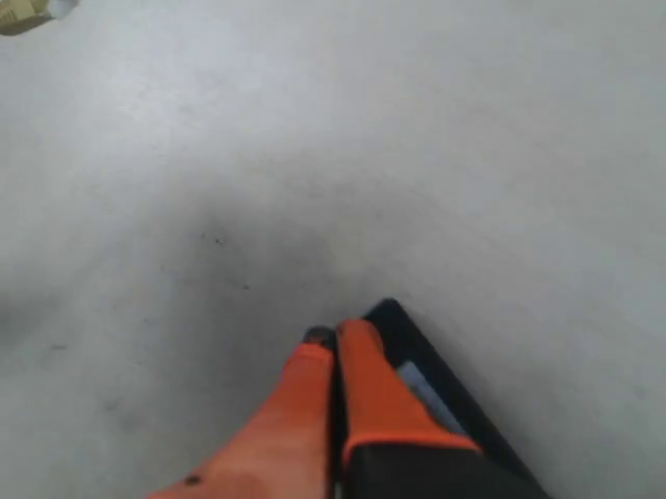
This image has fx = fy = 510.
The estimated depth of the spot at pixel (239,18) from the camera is 26.1 cm.
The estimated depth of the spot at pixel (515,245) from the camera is 20.6 cm.
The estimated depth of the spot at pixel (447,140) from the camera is 22.2 cm.
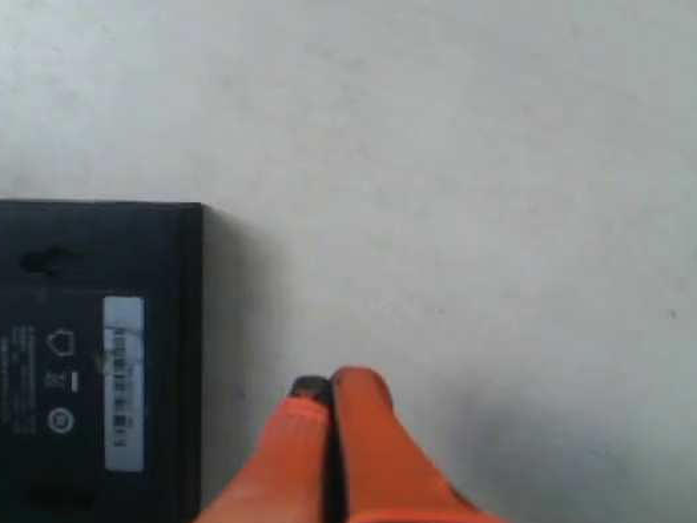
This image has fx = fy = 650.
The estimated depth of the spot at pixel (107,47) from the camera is 17.1 cm.
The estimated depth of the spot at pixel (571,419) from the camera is 17.0 cm.
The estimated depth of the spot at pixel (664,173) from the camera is 16.3 cm.
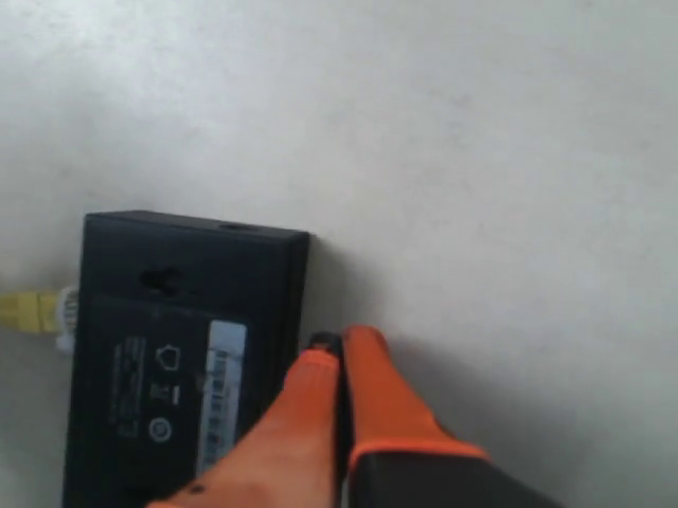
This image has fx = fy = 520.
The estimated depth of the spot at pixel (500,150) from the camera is 13.7 cm.
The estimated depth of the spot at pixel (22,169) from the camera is 16.9 cm.
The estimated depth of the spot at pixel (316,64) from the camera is 14.7 cm.
